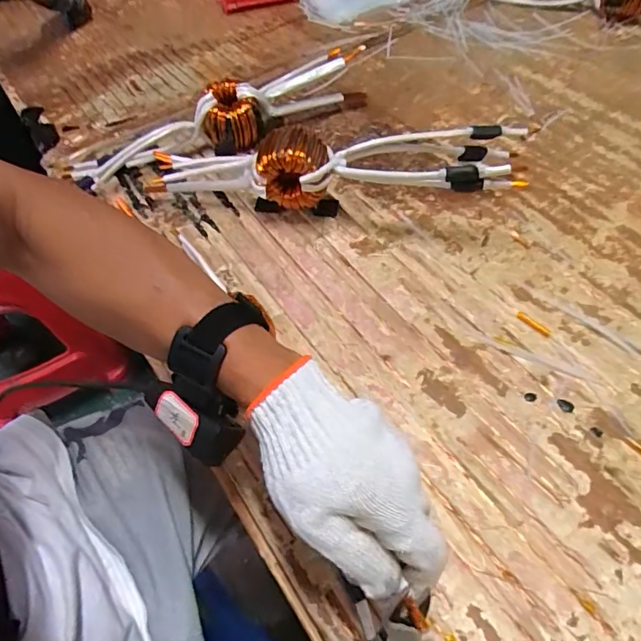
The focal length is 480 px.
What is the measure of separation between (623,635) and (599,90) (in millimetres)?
685

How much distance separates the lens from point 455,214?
1.886 feet

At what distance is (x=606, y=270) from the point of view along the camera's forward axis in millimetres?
517

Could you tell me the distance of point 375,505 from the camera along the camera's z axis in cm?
25.0

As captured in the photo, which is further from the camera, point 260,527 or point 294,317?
point 294,317

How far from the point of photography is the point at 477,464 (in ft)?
1.327

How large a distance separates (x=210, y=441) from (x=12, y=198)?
0.635 ft

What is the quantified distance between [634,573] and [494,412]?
15.0cm

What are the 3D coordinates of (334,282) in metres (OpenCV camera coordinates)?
(0.015, -0.041, 0.525)

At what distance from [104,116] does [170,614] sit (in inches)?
26.43

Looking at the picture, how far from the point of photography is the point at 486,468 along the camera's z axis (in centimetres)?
40.2

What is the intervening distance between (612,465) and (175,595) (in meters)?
0.394

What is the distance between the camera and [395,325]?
19.32 inches

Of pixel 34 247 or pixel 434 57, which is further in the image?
pixel 434 57

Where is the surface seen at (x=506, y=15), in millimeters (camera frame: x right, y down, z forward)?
(324, -530, 829)

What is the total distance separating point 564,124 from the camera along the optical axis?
66.4cm

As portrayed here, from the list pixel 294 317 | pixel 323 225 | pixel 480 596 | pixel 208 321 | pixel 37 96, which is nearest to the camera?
pixel 208 321

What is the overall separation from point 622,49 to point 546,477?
73.1 centimetres

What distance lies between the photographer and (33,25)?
96.6cm

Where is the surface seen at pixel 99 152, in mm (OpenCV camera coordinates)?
(-313, -238, 675)

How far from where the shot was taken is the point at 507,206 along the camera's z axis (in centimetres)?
57.7

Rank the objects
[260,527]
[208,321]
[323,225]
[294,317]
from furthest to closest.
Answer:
1. [323,225]
2. [294,317]
3. [260,527]
4. [208,321]

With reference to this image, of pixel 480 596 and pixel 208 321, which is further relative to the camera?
pixel 480 596
